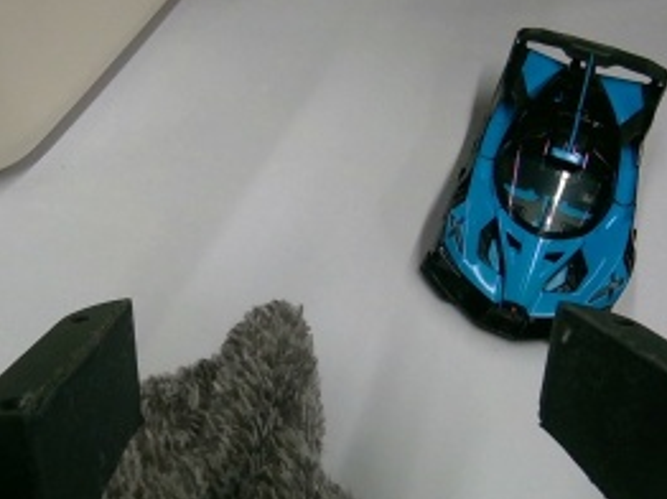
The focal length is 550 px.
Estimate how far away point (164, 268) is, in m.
0.207
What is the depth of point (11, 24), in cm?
18.8
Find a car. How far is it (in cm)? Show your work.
Location: (530, 250)
Edge pixels: (462, 158), (633, 217)
Apparent size = √((633 - 462)² + (217 - 158)²) = 181 px
Physical size ≈ 6.6 cm
Depth = focal length · physical size / apparent size = 550 · 6.6 / 181 = 20.1 cm
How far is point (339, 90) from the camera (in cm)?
27.2
